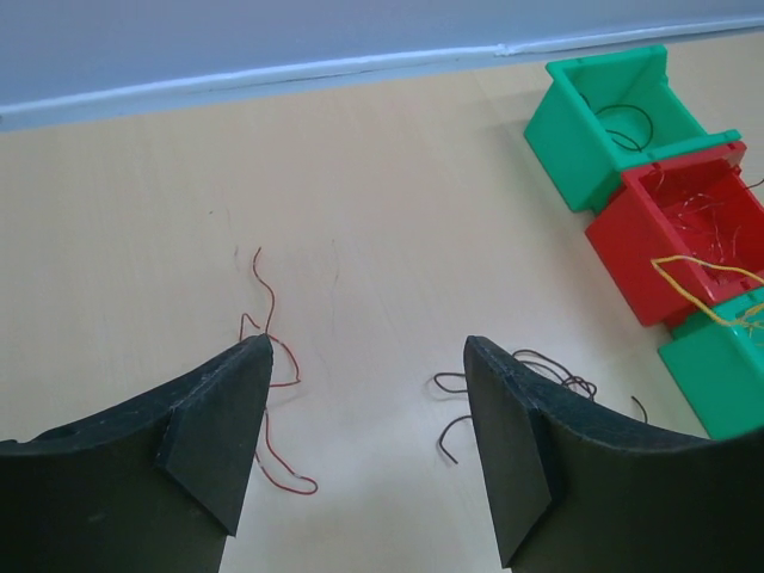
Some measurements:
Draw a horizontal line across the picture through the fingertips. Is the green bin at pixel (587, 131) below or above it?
Above.
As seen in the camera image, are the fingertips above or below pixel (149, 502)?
Above.
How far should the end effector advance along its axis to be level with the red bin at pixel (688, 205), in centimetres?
27.0
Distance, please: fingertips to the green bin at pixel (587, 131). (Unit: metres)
0.326
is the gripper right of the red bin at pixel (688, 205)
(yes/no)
No.
